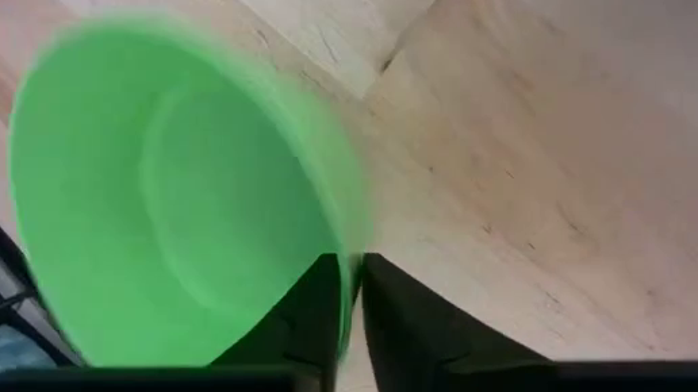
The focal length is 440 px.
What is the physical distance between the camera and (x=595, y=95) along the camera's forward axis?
0.349ft

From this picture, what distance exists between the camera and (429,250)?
13.3 centimetres

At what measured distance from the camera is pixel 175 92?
5.51 inches

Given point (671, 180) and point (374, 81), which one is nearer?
point (671, 180)

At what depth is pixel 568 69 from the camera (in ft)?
0.352

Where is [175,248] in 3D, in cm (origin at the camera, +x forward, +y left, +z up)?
(15.9, 6.4, -1.9)

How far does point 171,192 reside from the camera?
156mm

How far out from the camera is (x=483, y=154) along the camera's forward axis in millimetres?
120

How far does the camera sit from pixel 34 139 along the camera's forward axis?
12.6 cm

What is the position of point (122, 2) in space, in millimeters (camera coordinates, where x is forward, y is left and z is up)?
(156, 83, 71)

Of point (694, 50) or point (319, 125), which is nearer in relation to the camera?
point (694, 50)

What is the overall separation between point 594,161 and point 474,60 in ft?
0.125

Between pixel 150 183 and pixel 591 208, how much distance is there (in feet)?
0.455

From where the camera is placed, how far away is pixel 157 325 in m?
0.145

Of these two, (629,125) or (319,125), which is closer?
(629,125)

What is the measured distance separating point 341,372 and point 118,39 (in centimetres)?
13.0

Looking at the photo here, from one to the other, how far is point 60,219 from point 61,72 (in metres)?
0.047

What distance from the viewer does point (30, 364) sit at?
171.6 cm

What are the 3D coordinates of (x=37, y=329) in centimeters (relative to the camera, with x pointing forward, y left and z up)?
(185.6, 139.4, -59.6)

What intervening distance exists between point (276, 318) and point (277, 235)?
0.075m

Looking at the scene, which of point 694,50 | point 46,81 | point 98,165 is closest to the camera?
point 694,50

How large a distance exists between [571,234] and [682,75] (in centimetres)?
4.2

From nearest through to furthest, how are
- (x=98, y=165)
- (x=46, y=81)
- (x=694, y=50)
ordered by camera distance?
(x=694, y=50) → (x=46, y=81) → (x=98, y=165)
